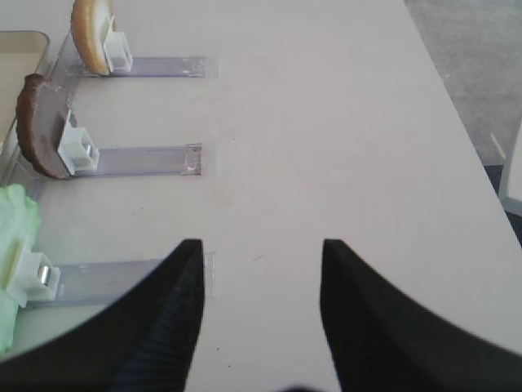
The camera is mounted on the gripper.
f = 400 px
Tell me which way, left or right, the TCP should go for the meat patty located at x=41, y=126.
left
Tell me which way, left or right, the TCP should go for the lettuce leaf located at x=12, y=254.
left
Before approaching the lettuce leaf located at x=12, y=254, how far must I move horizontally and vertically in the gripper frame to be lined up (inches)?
7 inches left / 3 inches down
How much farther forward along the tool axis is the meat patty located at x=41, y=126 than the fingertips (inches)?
9 inches
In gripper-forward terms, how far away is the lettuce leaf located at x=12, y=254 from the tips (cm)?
14 centimeters
